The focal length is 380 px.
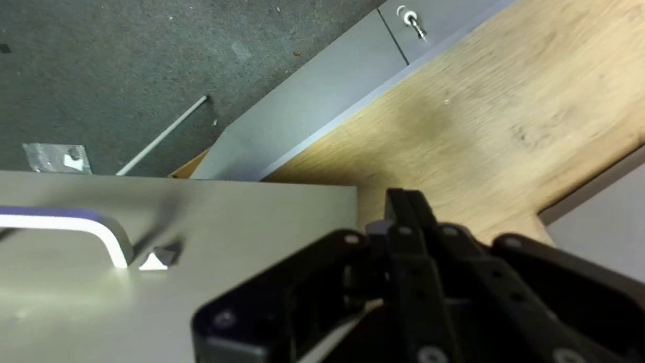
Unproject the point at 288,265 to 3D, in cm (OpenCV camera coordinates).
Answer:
(-0.9, 2.3, 10.6)

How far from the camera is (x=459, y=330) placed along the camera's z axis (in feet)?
0.279

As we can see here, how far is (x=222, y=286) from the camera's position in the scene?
16.6 cm

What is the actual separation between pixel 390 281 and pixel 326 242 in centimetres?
2.7

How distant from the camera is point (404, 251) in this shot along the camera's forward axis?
11.1cm

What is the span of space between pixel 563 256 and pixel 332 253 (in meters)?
0.068

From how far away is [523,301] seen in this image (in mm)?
87

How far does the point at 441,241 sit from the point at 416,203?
3.0 cm

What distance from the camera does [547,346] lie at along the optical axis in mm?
71

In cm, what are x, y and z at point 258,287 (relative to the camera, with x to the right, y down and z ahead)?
(-1.6, 2.7, 9.7)

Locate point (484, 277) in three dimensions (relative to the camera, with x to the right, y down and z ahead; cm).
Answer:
(4.1, 2.4, 9.5)

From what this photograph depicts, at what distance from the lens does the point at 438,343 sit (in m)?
0.071

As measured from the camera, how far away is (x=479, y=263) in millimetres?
100

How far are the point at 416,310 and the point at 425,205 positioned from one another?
73mm

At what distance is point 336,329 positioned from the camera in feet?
0.377

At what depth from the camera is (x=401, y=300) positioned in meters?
0.085
